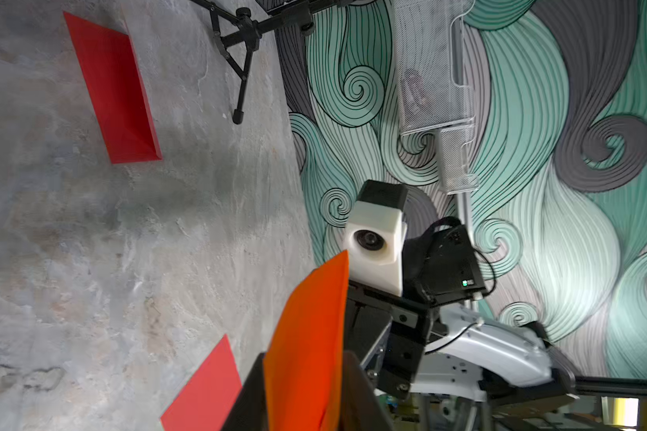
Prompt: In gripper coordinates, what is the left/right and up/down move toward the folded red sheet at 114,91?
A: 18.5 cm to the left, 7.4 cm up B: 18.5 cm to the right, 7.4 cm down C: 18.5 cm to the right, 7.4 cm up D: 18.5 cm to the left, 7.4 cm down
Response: A

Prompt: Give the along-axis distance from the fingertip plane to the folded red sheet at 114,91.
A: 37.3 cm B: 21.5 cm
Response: B

